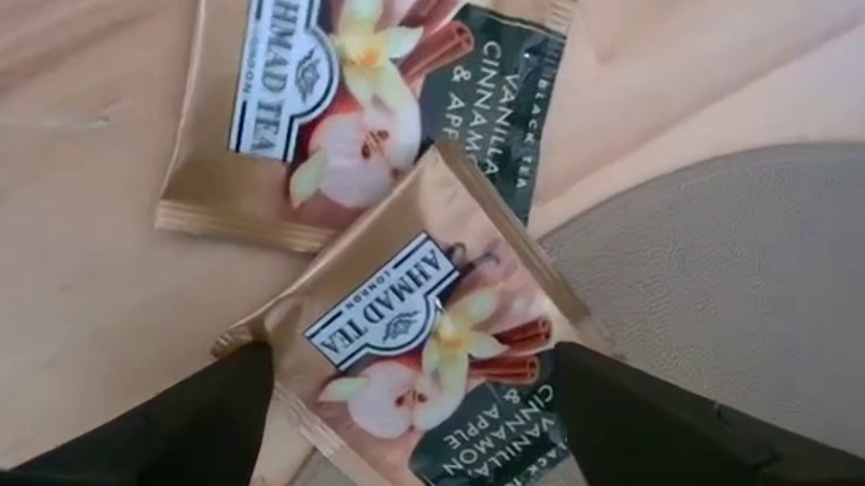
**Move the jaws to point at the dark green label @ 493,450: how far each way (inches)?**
0.7 inches right, 0.7 inches down

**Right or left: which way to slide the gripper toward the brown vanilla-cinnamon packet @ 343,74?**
left

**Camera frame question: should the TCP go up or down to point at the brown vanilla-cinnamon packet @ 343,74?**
up

